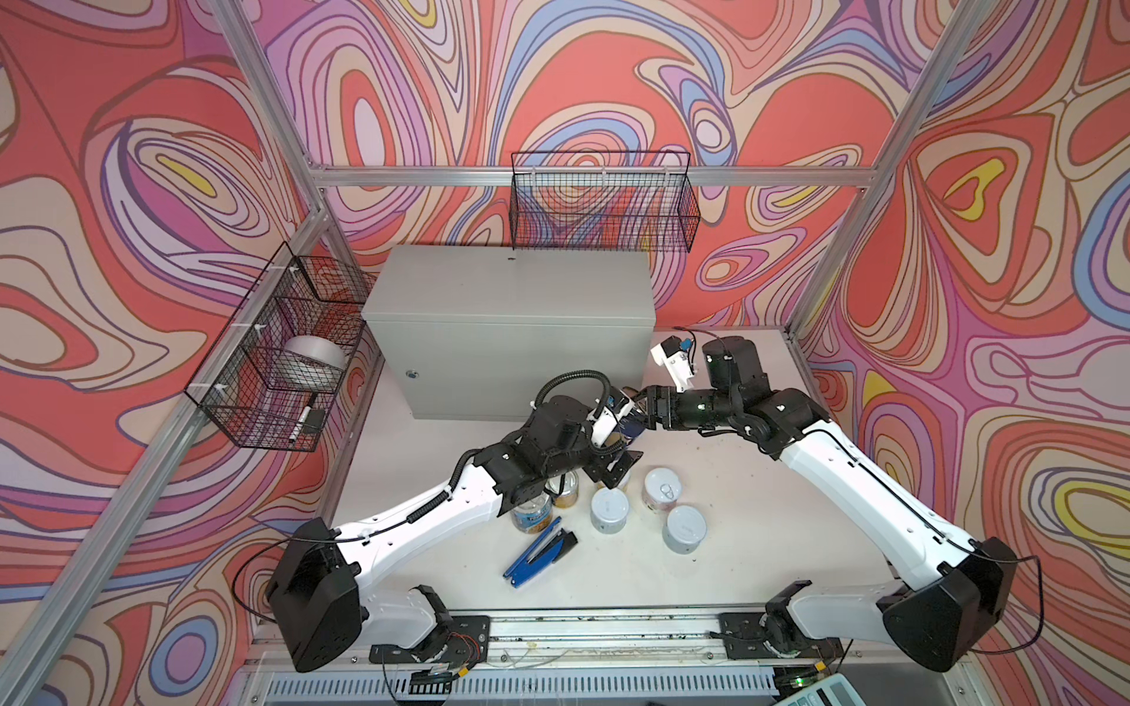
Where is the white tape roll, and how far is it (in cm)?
(305, 360), 69.8 cm
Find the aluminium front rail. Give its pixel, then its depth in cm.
(541, 658), 73.4 cm
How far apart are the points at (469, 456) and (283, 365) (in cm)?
40.0
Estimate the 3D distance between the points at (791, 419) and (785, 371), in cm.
72.9
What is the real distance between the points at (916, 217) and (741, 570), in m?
0.770
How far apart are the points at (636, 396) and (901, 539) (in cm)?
35.6
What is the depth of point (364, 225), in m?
1.020
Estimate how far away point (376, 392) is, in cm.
110.4
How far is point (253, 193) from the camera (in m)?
0.775
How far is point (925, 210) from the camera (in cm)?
82.2
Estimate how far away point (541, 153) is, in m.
0.919
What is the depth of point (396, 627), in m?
0.565
